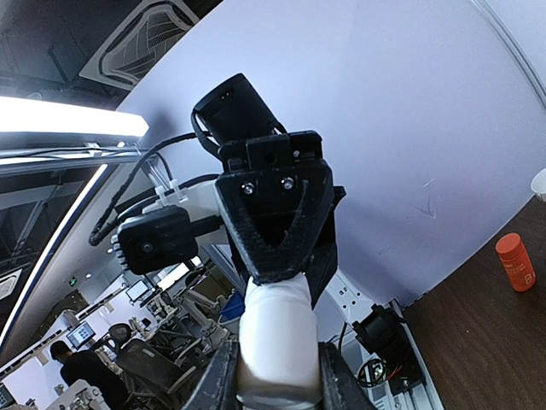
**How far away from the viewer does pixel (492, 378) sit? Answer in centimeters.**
Roughly 30.6cm from the viewpoint.

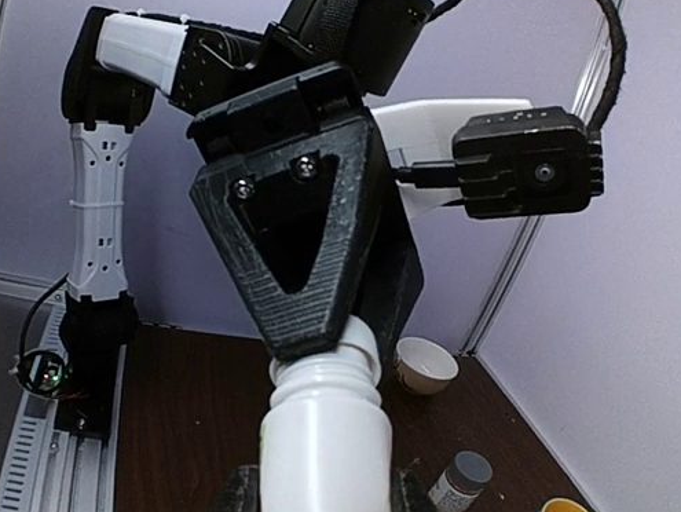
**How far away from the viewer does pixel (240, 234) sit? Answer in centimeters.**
Roughly 13.1cm from the viewpoint.

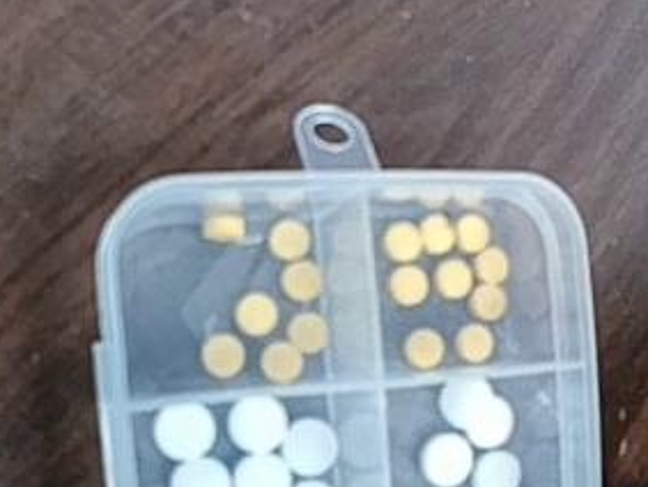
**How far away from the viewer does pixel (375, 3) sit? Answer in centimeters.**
Roughly 12.5cm from the viewpoint.

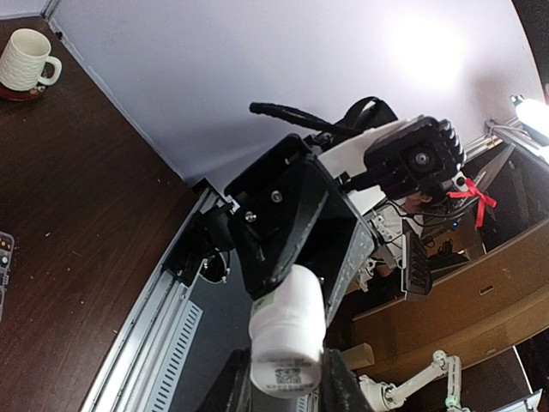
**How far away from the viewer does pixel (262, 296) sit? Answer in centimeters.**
Roughly 11.3cm from the viewpoint.

